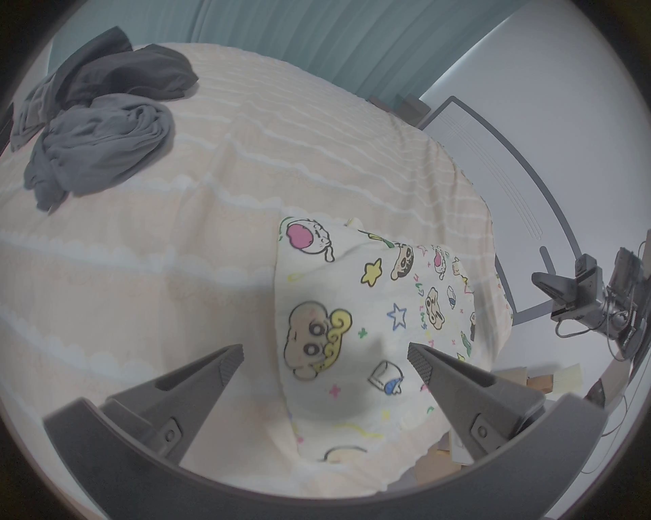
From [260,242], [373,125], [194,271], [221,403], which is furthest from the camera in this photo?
[373,125]

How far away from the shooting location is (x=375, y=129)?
21.55 inches

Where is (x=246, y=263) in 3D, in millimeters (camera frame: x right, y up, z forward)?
(-63, -2, 134)

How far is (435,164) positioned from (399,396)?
2.626 ft

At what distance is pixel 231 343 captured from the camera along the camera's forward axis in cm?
10.4

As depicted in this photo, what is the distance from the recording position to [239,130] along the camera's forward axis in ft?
0.65

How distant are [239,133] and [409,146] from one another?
2.296 feet

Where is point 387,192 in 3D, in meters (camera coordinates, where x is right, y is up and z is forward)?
(0.121, 0.131, 0.317)

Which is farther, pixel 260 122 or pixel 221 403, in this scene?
pixel 260 122

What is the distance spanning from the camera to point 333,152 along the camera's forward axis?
11.24 inches

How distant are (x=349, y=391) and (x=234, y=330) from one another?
86mm

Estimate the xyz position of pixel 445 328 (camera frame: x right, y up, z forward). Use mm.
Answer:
(144, -82, 178)

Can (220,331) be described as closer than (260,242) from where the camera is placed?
Yes

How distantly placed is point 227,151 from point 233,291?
16.8 centimetres

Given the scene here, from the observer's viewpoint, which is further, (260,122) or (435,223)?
(435,223)

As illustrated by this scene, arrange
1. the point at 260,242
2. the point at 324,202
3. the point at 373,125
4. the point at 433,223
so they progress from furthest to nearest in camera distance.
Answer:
the point at 373,125
the point at 433,223
the point at 324,202
the point at 260,242

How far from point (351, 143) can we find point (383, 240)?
29.8cm

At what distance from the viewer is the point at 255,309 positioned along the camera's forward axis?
0.12 meters

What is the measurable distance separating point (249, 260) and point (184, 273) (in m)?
0.05

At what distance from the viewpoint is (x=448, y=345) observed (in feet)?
0.52

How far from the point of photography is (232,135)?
18.7 cm

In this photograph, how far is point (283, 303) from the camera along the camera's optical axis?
112 millimetres

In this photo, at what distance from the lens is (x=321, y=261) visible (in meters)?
0.13
